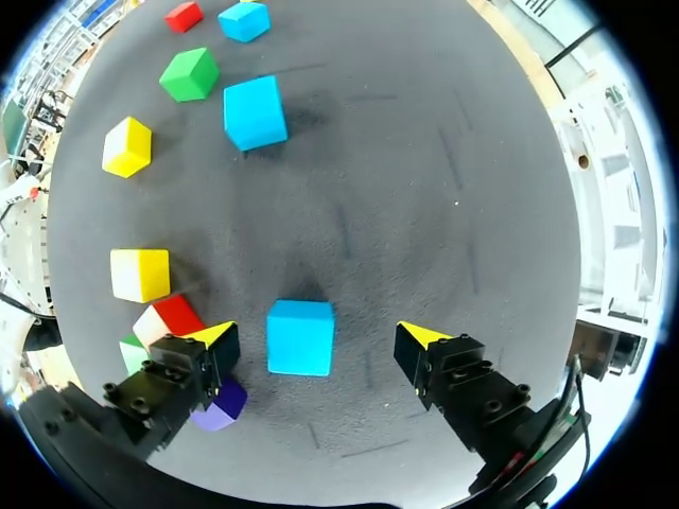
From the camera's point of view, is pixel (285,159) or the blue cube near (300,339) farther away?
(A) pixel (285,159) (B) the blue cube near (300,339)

(A)

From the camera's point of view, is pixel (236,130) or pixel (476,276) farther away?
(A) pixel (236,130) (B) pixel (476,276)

(B)

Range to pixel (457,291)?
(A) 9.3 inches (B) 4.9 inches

(B)

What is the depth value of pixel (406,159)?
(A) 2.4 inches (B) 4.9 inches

(B)

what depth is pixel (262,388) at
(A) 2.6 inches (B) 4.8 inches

(B)

